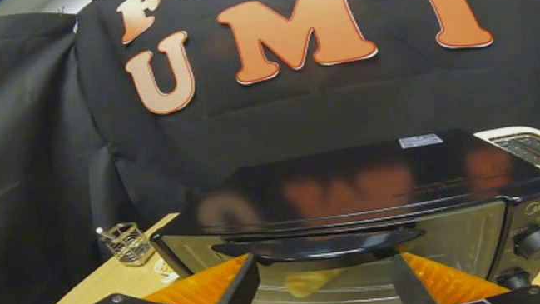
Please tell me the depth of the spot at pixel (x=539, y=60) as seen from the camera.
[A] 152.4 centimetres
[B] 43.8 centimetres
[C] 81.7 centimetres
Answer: [B] 43.8 centimetres
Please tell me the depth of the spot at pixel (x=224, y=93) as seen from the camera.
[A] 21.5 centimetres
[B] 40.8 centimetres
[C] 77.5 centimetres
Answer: [C] 77.5 centimetres
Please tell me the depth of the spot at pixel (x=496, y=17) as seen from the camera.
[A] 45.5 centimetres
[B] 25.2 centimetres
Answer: [A] 45.5 centimetres
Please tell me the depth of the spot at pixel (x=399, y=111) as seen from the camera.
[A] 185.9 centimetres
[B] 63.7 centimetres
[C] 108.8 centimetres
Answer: [B] 63.7 centimetres
